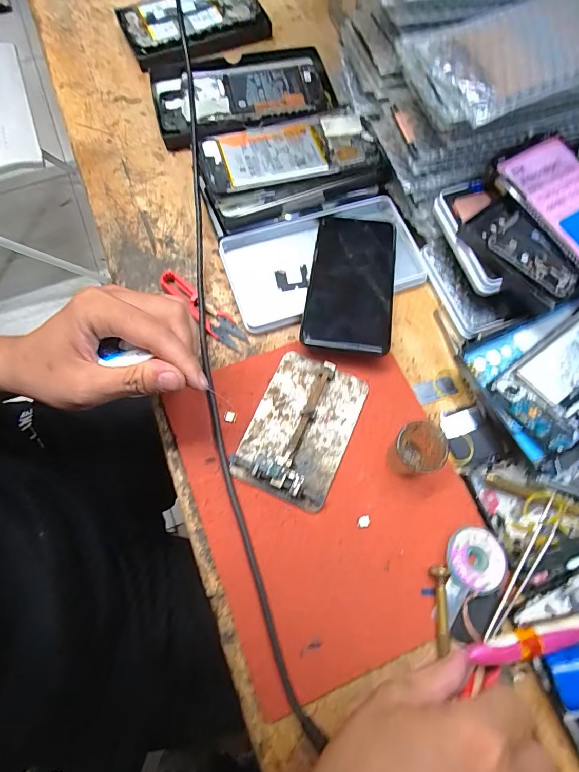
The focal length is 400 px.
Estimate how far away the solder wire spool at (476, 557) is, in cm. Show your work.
Endpoints: (476, 527), (476, 595)
Physical size ≈ 5.1 cm
Size in the image = 595 − 527 = 68 px
Depth = focal length × physical size / size in the image = 400 × 5.1 / 68 = 30.0 cm
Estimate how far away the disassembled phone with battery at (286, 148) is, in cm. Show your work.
Endpoints: (201, 168), (372, 137)
Physical size ≈ 16.8 cm
Size in the image = √((372 − 201)² + (168 − 137)²) = 174 px
Depth = focal length × physical size / size in the image = 400 × 16.8 / 174 = 38.6 cm
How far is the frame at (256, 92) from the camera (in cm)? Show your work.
Endpoints: (155, 113), (325, 68)
Physical size ≈ 19.7 cm
Size in the image = √((325 − 155)² + (113 − 68)²) = 176 px
Depth = focal length × physical size / size in the image = 400 × 19.7 / 176 = 44.8 cm
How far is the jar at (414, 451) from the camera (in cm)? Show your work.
Endpoints: (387, 452), (448, 452)
Physical size ≈ 4.8 cm
Size in the image = 448 − 387 = 61 px
Depth = focal length × physical size / size in the image = 400 × 4.8 / 61 = 31.5 cm
